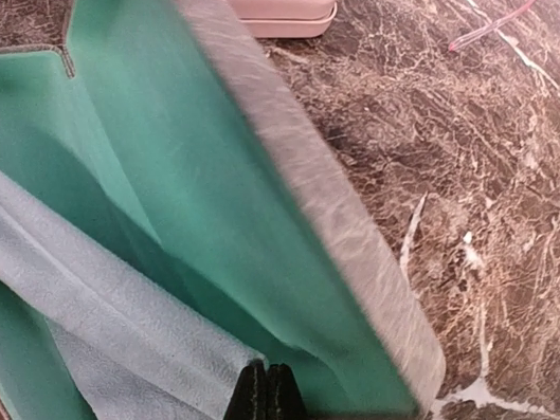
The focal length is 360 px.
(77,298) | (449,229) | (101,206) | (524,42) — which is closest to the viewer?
(77,298)

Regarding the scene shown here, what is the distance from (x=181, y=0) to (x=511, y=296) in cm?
18.9

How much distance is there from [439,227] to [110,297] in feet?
0.445

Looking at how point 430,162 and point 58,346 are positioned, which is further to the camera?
point 430,162

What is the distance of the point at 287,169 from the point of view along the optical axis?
0.202 feet

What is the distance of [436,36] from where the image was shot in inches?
7.14

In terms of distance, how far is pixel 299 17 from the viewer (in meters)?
0.139

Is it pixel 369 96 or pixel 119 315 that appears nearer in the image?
pixel 119 315

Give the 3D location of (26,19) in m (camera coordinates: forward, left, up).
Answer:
(0.128, 0.122, 0.091)

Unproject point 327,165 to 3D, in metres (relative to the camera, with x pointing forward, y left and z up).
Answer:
(0.066, -0.009, 0.008)

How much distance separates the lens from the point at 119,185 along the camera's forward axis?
0.112 m

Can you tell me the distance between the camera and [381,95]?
6.35 inches

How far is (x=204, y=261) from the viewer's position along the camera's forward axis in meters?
0.102

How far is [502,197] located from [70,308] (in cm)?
19.5

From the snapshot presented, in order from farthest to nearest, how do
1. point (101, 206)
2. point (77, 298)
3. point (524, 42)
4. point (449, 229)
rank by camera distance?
point (524, 42)
point (449, 229)
point (101, 206)
point (77, 298)

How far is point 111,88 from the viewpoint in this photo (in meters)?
0.105

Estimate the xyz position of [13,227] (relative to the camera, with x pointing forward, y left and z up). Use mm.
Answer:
(74, 66, -5)

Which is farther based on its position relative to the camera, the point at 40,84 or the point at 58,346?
the point at 40,84

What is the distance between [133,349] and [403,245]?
112mm

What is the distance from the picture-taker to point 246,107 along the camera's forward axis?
0.205 ft

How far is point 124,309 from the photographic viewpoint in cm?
8.6

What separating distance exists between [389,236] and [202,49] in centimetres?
11.1

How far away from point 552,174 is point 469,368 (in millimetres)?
132
